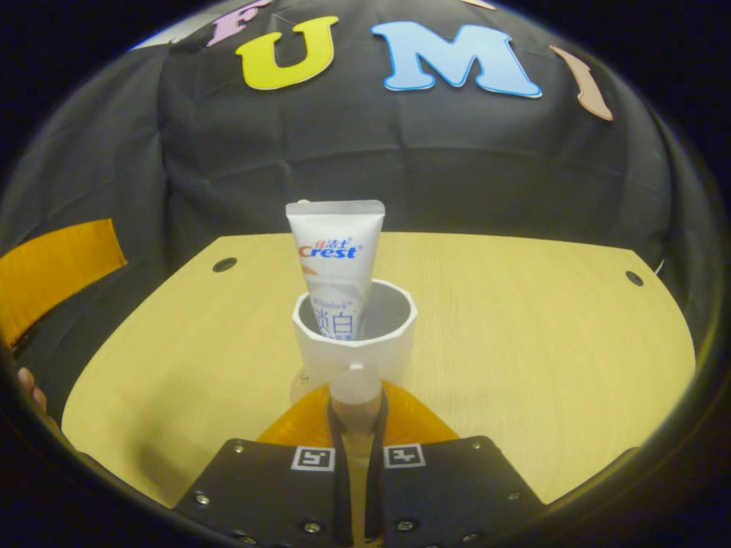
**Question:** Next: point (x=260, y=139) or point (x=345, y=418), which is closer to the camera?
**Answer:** Point (x=345, y=418)

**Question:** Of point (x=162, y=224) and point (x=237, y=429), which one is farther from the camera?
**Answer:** Point (x=162, y=224)

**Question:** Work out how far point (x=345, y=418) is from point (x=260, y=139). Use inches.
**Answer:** 28.5 inches

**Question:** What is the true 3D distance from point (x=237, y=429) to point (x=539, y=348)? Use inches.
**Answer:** 12.6 inches

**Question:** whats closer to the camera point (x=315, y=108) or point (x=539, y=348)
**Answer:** Point (x=539, y=348)

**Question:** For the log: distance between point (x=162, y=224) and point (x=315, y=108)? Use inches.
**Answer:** 25.1 inches

